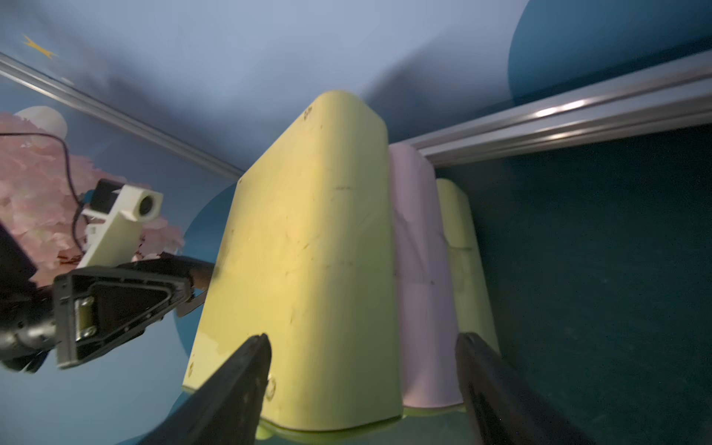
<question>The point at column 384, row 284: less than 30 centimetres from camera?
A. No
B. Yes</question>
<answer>B</answer>
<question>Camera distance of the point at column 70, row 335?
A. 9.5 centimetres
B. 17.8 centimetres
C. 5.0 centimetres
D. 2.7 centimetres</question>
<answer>B</answer>
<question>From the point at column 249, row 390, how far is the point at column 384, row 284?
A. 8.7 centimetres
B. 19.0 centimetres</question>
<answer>A</answer>
